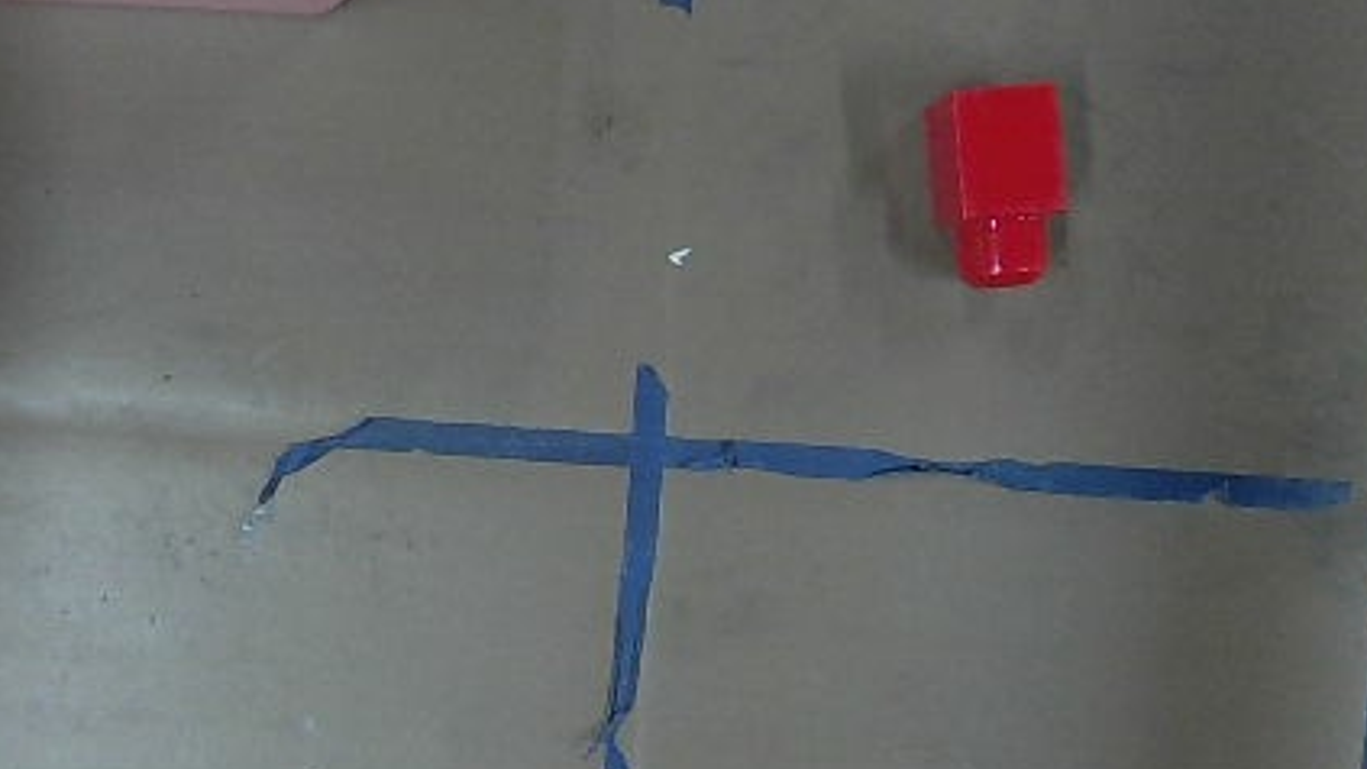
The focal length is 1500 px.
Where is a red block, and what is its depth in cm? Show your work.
Location: (1000, 176)
Endpoints: (992, 84), (1006, 284)
Apparent size = √((1006 − 992)² + (284 − 84)²) = 200 px
Physical size ≈ 5.8 cm
Distance from the camera = focal length × physical size / apparent size = 1500 × 5.8 / 200 = 43.5 cm
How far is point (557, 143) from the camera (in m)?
0.455
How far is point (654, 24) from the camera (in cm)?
45.4
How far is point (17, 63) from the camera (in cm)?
44.9
